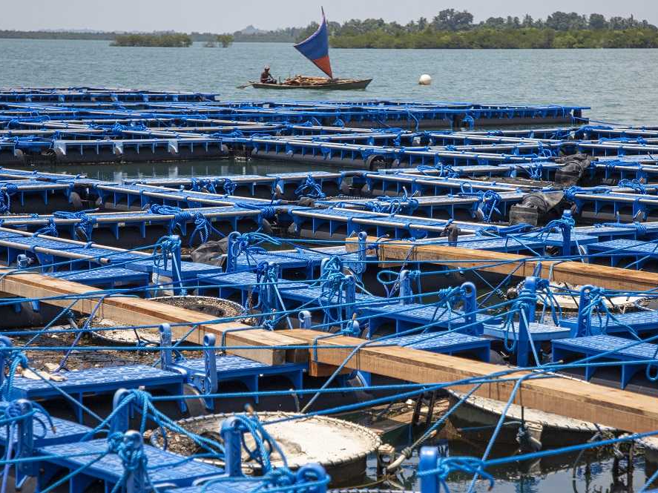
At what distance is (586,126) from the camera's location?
45008 millimetres

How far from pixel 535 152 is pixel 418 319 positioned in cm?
2364

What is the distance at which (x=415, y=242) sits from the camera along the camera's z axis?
17.6 meters

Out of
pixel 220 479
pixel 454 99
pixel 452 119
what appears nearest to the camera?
pixel 220 479

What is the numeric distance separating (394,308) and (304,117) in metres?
34.6

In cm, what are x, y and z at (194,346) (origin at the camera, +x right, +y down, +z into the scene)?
(-128, 96, 1162)

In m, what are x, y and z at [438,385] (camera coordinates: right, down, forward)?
(0.87, 1.11, 9.69)

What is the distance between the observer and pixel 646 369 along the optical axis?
1232 cm

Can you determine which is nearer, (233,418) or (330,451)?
(233,418)

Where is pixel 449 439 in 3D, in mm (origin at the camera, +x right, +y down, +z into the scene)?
(1173, 1871, 11802)

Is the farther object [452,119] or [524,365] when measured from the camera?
[452,119]

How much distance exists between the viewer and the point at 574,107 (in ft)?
180

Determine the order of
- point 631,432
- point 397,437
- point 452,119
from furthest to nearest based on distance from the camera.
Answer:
point 452,119 → point 397,437 → point 631,432

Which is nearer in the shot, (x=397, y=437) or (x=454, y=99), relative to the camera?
(x=397, y=437)

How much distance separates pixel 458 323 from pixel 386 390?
5.05ft

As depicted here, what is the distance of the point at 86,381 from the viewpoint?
10.9 metres

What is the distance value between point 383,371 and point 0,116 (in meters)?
36.5

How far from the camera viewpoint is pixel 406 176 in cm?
2826

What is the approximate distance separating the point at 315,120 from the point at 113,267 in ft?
101

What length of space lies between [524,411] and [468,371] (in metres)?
1.52

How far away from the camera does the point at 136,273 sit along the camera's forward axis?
54.0 ft

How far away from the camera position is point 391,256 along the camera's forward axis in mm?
17264

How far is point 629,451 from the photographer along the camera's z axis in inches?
436
